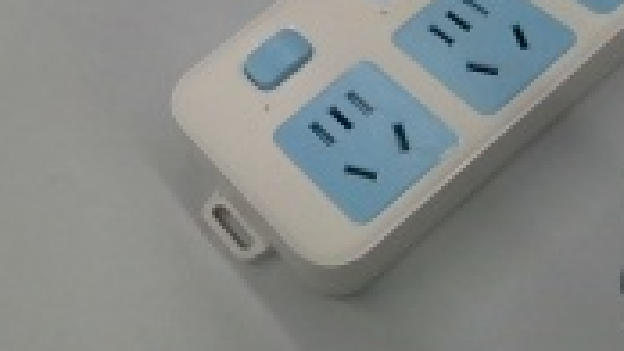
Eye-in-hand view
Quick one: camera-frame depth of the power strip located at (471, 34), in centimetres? 21.3 centimetres
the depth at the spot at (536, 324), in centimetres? 21.2 centimetres
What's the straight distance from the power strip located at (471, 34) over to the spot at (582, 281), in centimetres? 6.8 centimetres
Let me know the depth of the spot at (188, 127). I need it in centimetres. 20.9 centimetres
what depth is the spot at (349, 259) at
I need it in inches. 7.6 inches
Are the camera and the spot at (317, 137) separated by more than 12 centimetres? yes
